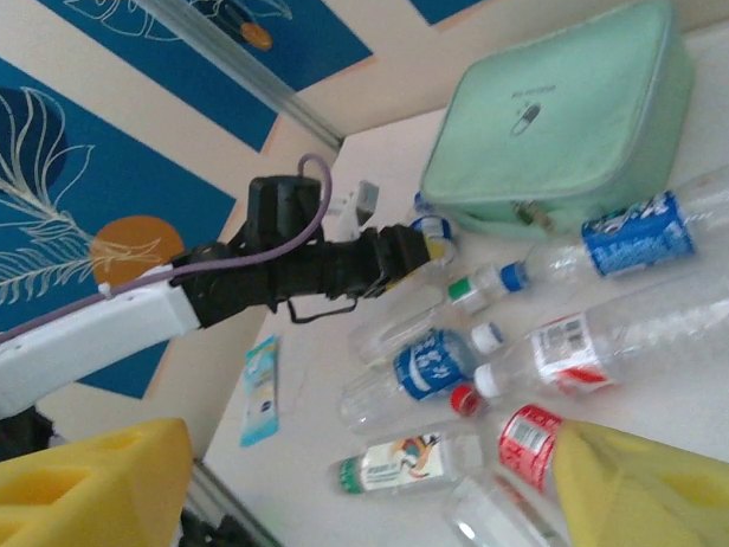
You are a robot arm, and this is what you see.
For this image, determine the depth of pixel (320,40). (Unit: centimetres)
Approx. 78 centimetres
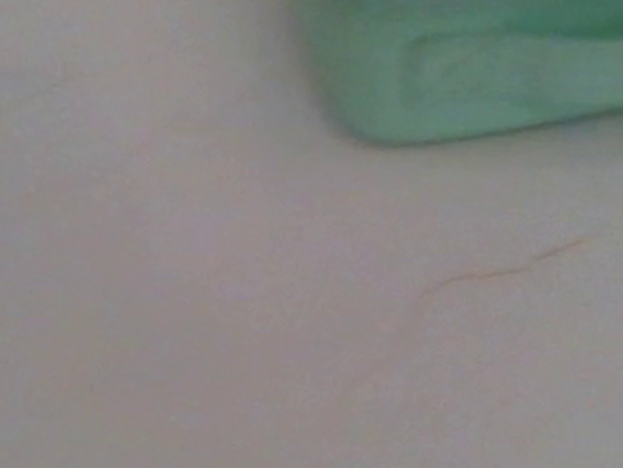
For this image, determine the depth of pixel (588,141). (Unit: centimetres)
Approx. 35 centimetres
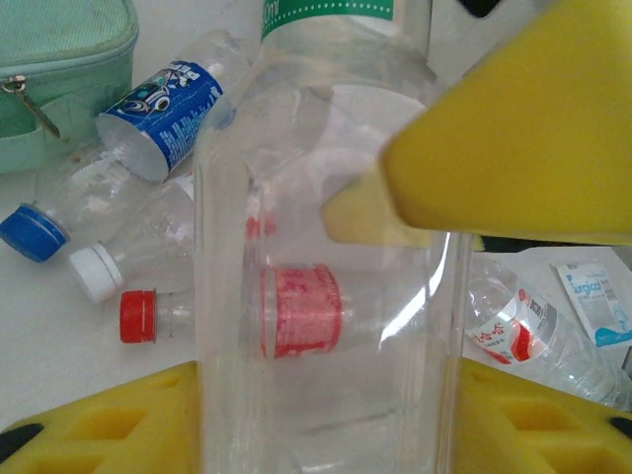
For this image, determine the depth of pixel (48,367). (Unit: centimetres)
Approx. 22 centimetres
